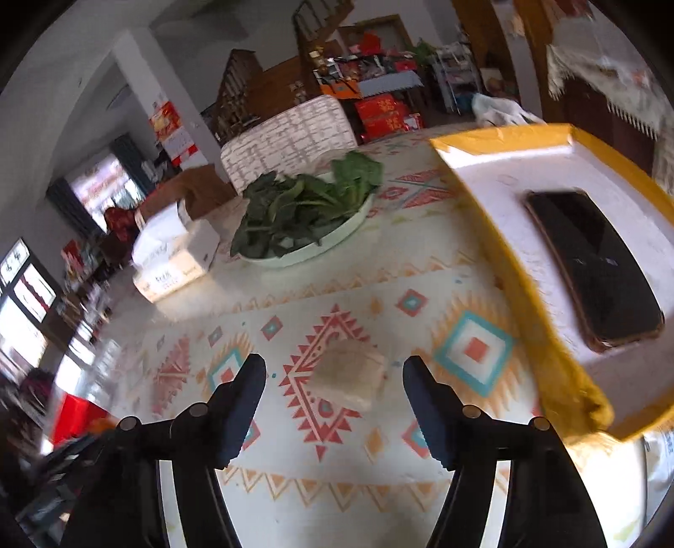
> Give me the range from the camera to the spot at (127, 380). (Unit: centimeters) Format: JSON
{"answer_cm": 26}
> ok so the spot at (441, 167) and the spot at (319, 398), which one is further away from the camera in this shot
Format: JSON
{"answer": "spot at (441, 167)"}
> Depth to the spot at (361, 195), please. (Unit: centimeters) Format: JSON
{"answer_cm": 24}
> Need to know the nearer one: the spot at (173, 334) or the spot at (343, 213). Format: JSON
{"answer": "spot at (343, 213)"}
